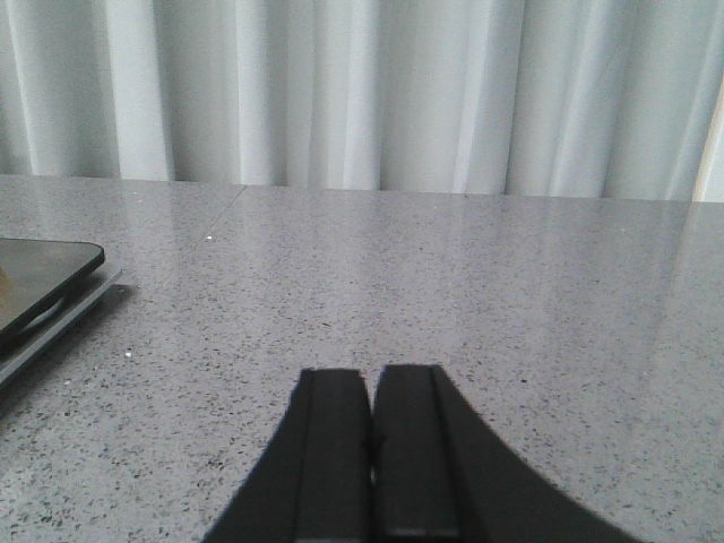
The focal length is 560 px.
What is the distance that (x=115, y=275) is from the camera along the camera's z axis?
375mm

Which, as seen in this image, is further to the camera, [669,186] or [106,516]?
[669,186]

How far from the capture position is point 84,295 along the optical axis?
0.341m

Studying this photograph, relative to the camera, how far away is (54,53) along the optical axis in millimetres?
655

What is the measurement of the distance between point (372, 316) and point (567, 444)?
15.3 cm

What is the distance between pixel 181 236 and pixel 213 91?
24.8 centimetres

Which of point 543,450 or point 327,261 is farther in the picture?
point 327,261

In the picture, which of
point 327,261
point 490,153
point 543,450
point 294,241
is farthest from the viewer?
point 490,153

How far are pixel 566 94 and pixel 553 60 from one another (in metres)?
0.042

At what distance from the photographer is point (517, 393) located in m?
0.303

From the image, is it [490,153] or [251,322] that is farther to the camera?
[490,153]

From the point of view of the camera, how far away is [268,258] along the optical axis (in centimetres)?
46.8

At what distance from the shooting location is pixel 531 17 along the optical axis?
0.632 m

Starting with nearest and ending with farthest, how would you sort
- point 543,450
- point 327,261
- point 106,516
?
point 106,516 → point 543,450 → point 327,261

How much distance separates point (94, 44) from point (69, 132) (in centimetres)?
11.2

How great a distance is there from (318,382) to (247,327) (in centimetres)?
26.6

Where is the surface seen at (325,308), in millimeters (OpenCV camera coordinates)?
(-23, 35, 388)

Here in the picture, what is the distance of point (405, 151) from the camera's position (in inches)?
27.42

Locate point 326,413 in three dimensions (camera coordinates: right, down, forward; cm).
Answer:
(-0.5, 2.5, 9.1)

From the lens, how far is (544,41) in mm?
640

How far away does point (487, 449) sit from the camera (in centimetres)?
8.0

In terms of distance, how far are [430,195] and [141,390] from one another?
1.533 feet

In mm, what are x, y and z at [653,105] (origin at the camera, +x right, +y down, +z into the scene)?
(349, -181, 666)
